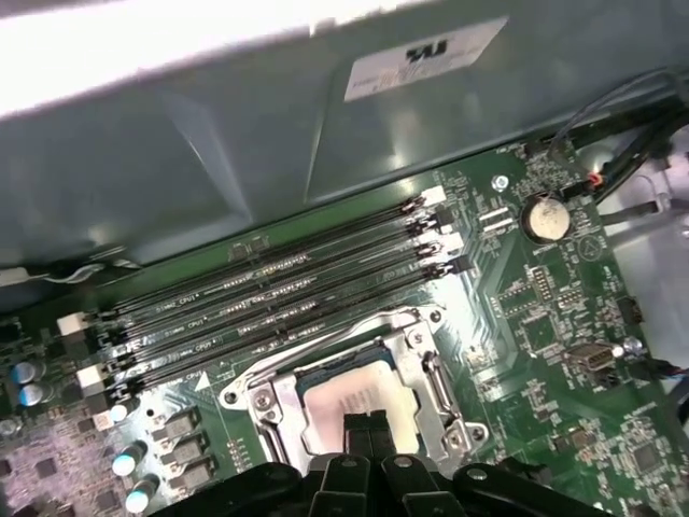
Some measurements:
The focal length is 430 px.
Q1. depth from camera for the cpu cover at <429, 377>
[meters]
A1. 0.182

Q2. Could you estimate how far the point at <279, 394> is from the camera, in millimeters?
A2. 174

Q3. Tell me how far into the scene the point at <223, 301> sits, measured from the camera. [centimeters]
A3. 17.8

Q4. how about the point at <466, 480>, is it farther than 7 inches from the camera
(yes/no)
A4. no

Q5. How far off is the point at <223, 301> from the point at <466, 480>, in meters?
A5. 0.116

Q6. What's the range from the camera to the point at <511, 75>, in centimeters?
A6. 10.9

